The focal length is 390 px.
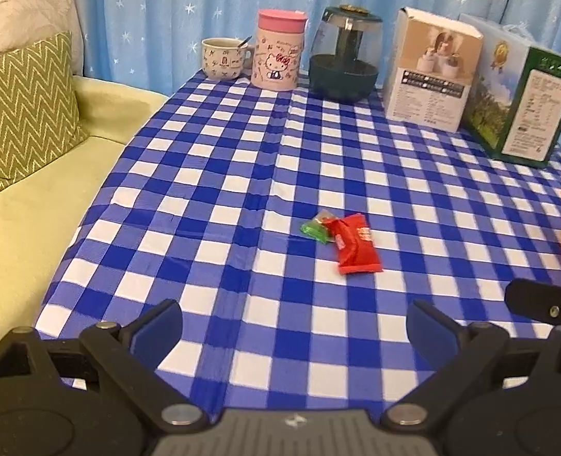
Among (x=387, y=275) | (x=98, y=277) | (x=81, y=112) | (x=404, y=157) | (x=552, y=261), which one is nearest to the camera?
(x=98, y=277)

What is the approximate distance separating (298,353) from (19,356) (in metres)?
0.224

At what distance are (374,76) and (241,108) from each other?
9.64 inches

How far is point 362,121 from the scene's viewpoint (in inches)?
23.30

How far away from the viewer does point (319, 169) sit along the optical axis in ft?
1.522

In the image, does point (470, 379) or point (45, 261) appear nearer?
point (470, 379)

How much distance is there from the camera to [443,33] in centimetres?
51.2

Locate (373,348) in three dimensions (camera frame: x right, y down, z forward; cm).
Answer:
(7.2, 9.5, 28.6)

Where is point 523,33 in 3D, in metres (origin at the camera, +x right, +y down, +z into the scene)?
(0.415, -0.329, 0.501)

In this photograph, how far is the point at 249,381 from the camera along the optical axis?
10.04 inches

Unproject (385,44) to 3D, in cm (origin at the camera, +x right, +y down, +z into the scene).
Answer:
(22.5, -39.6, 74.7)

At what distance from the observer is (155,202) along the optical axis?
1.264ft

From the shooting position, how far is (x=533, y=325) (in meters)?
0.310

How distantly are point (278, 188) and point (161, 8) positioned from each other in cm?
87.7

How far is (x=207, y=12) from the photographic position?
910mm

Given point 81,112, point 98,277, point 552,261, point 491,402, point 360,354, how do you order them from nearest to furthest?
point 491,402 < point 360,354 < point 98,277 < point 552,261 < point 81,112

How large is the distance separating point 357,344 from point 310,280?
73 millimetres

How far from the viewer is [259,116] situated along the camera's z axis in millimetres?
556

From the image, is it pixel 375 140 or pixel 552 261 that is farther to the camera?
pixel 375 140

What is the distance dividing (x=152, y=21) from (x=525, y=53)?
1.015 m

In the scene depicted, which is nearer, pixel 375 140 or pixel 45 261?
pixel 375 140

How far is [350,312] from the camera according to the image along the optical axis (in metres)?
0.312

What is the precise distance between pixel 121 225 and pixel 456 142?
0.522 m
